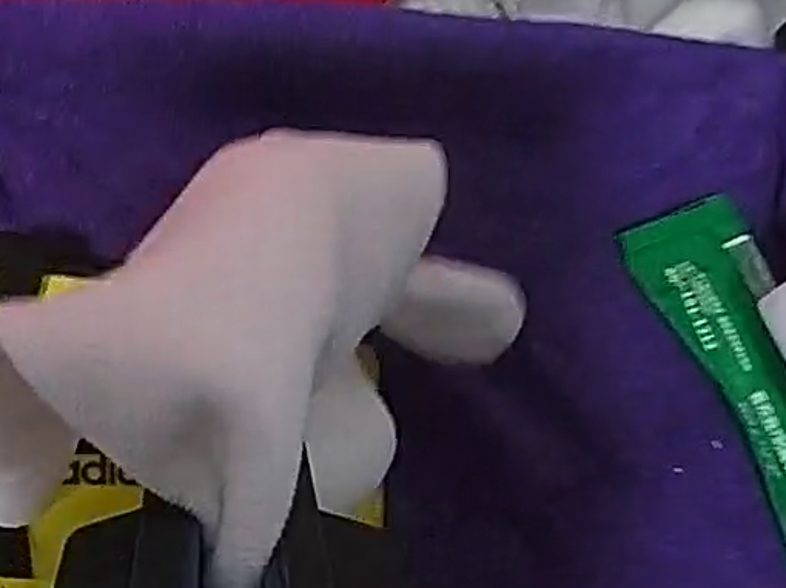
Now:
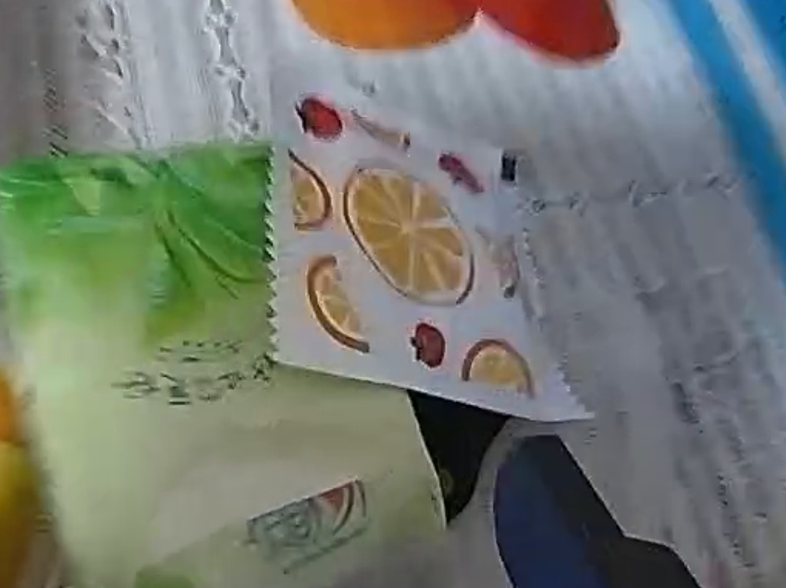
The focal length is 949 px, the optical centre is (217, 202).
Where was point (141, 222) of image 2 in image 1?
out of view
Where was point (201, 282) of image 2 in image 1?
out of view
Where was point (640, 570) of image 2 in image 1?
on the gripper
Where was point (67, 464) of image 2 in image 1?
out of view
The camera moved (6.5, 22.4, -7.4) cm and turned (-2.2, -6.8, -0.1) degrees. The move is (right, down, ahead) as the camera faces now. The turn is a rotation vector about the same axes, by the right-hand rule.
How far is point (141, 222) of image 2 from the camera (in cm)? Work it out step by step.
In image 1: out of view, so can't triangulate
Depth by eye ~ 13.7 cm
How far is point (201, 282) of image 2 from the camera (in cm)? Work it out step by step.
In image 1: out of view, so can't triangulate
Depth by eye ~ 13.4 cm
